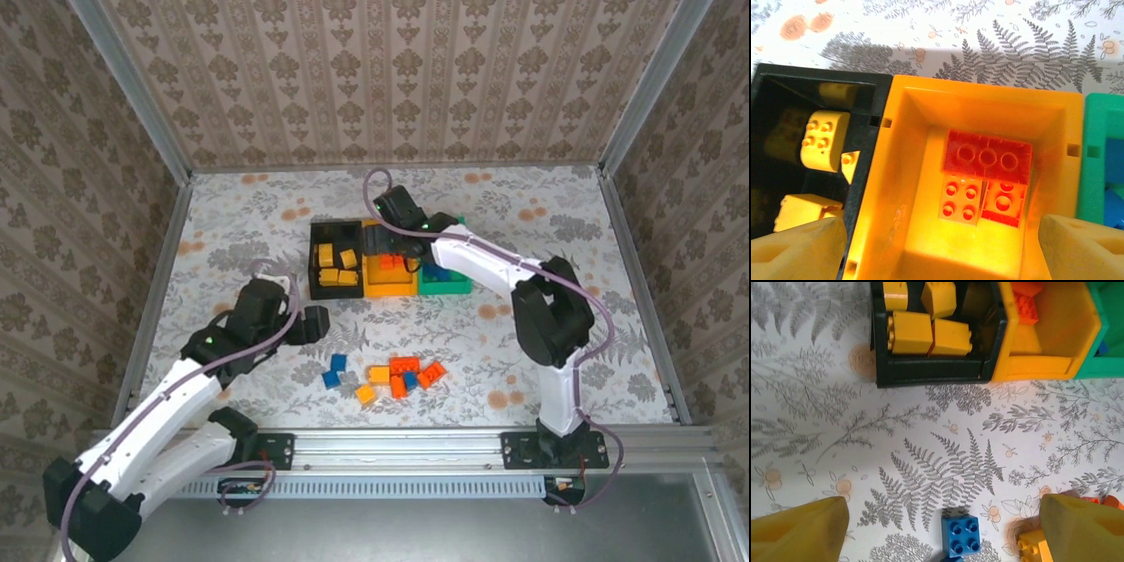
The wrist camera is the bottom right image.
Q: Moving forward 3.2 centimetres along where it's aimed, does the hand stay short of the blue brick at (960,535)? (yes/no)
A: yes
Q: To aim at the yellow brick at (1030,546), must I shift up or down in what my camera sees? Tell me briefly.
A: Down, in the image.
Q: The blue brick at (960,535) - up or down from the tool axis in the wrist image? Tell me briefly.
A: That's a move down.
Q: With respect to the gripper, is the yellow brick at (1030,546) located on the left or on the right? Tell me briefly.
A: Right, judging by the image.
